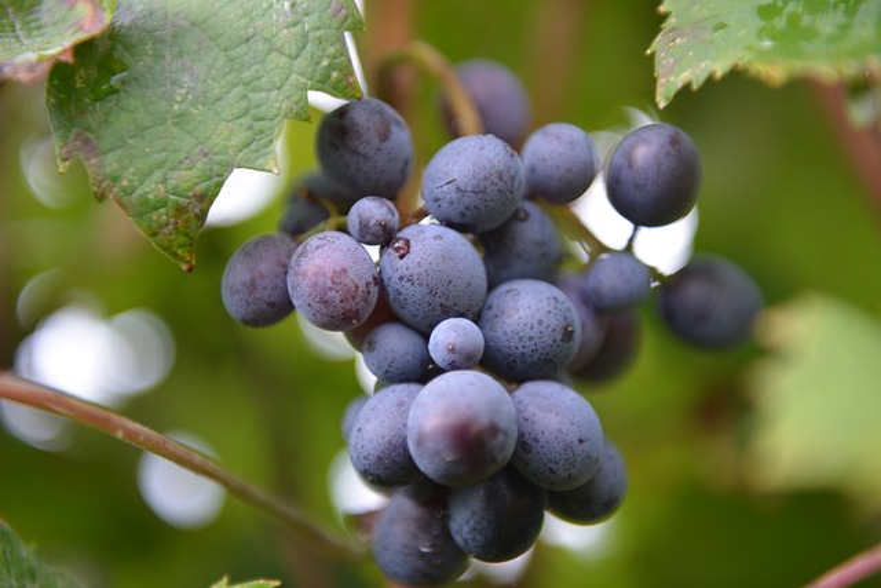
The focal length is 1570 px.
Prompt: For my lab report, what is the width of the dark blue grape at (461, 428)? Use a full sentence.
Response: A gripper closing on the dark blue grape at (461, 428) needs an opening of about 1.5 cm.

